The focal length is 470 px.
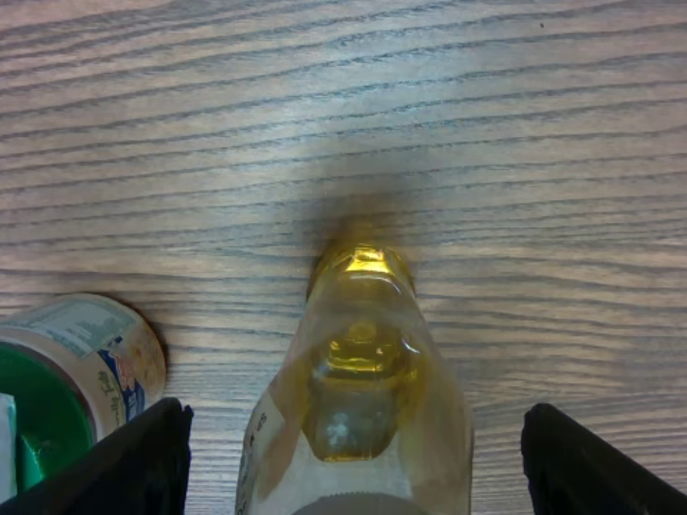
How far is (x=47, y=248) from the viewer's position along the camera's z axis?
0.204 metres

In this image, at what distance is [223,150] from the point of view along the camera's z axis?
0.636ft

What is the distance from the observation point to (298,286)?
8.00 inches

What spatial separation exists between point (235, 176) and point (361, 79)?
65 millimetres

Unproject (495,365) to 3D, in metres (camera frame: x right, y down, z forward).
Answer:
(0.069, 0.049, 0.206)

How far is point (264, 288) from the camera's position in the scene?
20.4cm

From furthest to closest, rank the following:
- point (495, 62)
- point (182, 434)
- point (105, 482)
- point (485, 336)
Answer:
point (485, 336) > point (495, 62) > point (182, 434) > point (105, 482)

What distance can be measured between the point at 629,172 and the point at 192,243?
188 millimetres

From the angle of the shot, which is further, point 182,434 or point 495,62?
point 495,62

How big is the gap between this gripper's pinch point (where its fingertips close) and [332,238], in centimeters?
11.3

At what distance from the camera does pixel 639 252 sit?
195 millimetres

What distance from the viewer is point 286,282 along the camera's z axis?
20.3 cm

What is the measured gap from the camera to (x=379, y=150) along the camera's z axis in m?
0.191

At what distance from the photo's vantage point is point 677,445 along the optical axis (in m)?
0.210

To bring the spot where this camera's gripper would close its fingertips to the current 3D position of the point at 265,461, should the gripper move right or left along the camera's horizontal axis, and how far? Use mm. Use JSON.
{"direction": "left", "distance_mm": 17}

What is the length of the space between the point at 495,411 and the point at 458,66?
152 mm

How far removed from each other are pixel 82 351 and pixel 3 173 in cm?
9.4

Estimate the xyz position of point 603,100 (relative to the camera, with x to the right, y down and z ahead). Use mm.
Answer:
(107, -64, 184)

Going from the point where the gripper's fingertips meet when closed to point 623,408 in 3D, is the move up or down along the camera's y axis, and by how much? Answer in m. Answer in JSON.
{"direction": "down", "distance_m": 0.036}

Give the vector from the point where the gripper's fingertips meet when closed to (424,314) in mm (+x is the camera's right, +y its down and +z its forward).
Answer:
(31, -10, 108)

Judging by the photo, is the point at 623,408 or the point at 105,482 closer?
the point at 105,482

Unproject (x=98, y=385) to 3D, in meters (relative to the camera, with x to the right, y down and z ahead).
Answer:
(-0.081, 0.042, 0.157)

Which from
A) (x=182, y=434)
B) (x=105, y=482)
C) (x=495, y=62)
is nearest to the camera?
(x=105, y=482)

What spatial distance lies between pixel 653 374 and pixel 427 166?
0.141 m

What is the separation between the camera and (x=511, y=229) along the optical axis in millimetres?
195

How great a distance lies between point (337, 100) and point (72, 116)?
0.355 ft

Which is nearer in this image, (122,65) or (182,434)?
(182,434)
